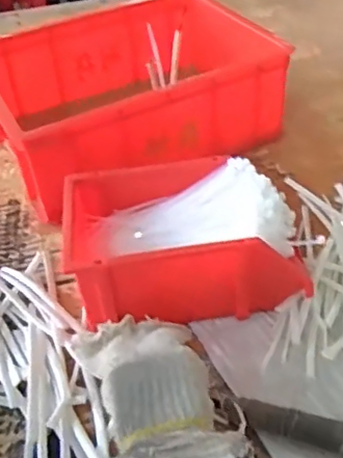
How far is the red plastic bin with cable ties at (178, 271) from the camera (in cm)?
65.7
